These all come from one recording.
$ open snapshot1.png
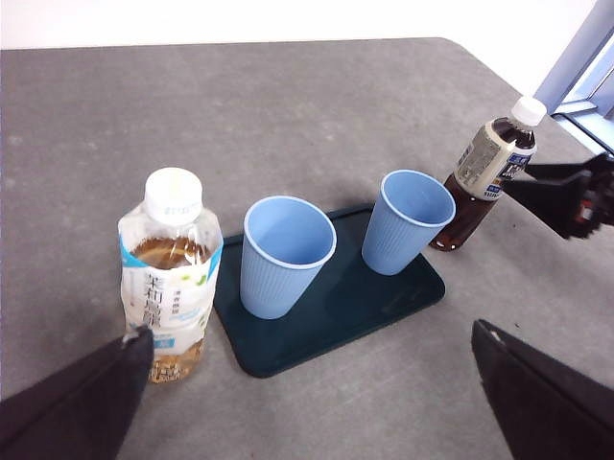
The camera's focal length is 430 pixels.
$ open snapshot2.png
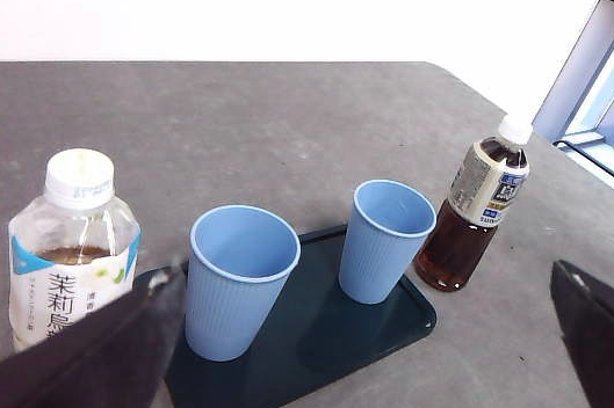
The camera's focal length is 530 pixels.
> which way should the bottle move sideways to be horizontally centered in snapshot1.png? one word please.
right
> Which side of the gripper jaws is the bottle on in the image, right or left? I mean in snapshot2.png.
right
